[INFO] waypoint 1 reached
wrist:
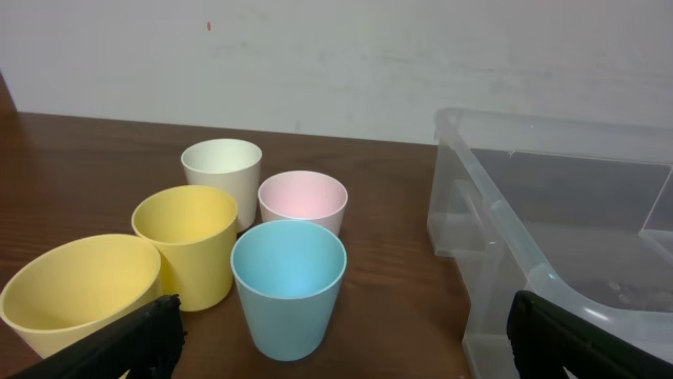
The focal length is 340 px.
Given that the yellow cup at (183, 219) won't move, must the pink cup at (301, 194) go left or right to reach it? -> left
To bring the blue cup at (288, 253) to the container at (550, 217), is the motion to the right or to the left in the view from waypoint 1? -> right
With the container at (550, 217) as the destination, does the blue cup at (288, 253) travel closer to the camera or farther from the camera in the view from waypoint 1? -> farther
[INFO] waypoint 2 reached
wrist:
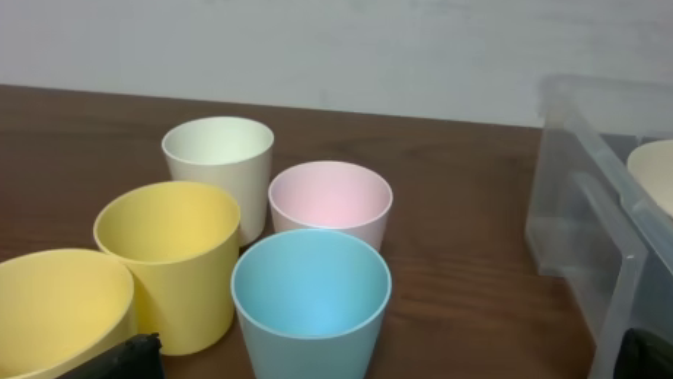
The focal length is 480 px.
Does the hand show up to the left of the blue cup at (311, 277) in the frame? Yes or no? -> no
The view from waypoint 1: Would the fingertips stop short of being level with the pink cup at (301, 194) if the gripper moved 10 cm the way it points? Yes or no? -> yes
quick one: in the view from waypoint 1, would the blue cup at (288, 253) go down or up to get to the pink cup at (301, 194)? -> up
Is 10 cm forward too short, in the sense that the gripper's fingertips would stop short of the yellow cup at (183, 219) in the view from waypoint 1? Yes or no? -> yes
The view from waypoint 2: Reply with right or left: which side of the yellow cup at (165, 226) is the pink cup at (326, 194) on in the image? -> right
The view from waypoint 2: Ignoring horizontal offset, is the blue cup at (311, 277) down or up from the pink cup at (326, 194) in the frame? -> down
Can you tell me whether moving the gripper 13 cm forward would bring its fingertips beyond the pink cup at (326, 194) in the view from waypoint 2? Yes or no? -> no
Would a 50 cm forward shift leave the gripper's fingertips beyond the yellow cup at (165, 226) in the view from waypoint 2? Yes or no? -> yes
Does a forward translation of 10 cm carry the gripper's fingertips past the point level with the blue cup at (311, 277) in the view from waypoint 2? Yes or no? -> no
